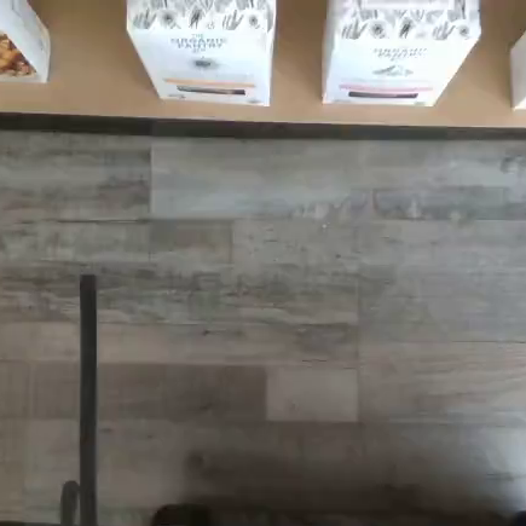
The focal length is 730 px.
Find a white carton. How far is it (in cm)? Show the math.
Position in the image: (202, 47)
Edges: (137, 53), (272, 53)
Size in pixels = 272 − 137 = 135 px
True size ≈ 12.3 cm
Distance from the camera = focal length × true size ÷ size in pixels = 730 × 12.3 ÷ 135 = 66.5 cm
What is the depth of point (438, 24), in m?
0.61
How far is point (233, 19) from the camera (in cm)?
61.2
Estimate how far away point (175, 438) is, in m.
0.85
